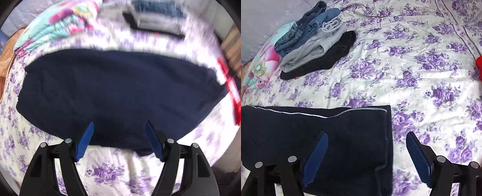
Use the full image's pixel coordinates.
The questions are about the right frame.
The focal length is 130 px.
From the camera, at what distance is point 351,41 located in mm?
371

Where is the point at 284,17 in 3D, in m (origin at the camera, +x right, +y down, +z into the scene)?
(-0.495, -0.512, 0.579)

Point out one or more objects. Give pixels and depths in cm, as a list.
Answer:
- white bedspread (408, 62): 25.3 cm
- bright floral cloth (263, 67): 46.1 cm

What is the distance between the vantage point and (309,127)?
24.9cm

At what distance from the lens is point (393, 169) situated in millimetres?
155

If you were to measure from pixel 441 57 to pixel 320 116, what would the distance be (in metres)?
0.294

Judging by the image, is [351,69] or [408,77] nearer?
[408,77]

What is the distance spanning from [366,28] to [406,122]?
353 mm

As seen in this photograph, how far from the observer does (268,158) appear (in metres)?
0.240

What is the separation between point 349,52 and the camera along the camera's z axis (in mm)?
353

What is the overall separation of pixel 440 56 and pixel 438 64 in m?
0.027

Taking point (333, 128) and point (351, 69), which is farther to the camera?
point (351, 69)

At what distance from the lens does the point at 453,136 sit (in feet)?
0.474

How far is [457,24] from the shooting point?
0.851ft

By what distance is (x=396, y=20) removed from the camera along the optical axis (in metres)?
0.356

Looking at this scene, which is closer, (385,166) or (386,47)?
(385,166)

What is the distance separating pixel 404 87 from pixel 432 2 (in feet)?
1.124

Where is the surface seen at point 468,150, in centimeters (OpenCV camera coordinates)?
(15.4, 7.6, 12.2)
